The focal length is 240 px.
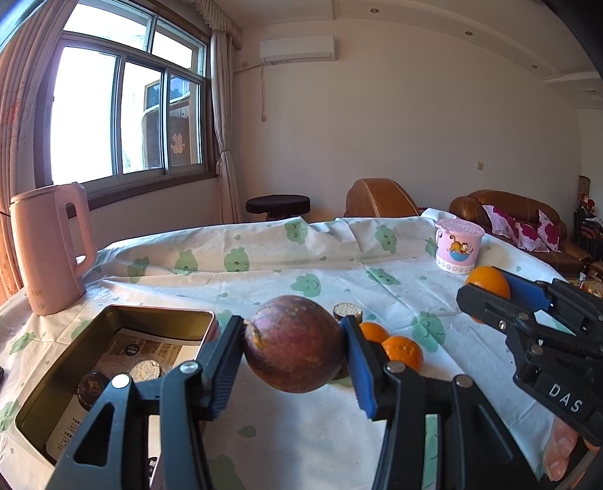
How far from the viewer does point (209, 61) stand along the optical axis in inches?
70.68

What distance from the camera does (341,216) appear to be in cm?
256.0

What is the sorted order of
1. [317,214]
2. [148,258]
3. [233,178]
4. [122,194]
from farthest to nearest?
1. [317,214]
2. [233,178]
3. [122,194]
4. [148,258]

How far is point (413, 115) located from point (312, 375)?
276.7cm

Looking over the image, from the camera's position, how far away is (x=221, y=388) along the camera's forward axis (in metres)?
0.069

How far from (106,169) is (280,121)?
179.9 centimetres

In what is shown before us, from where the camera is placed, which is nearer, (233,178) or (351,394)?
(351,394)

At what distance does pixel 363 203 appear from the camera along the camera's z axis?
1.547 meters

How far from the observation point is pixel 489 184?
2193 millimetres

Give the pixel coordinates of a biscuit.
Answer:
(348,311)

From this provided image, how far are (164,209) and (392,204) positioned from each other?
1.514 metres

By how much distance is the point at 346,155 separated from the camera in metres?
2.351

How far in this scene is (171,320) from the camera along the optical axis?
8.48 inches

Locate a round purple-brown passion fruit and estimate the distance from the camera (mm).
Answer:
(295, 343), 89 mm

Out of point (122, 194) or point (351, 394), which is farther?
point (122, 194)

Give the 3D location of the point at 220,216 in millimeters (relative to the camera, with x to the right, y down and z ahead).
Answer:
(-825, -301, 2358)

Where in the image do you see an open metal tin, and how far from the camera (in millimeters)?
(115,317), 211 millimeters

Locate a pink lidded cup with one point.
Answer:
(458, 244)

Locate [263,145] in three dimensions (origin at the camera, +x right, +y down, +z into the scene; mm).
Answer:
(-402, -1078, 2407)

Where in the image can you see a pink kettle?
(49, 246)

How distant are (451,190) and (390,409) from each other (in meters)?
2.885

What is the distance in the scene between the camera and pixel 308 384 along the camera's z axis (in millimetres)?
89
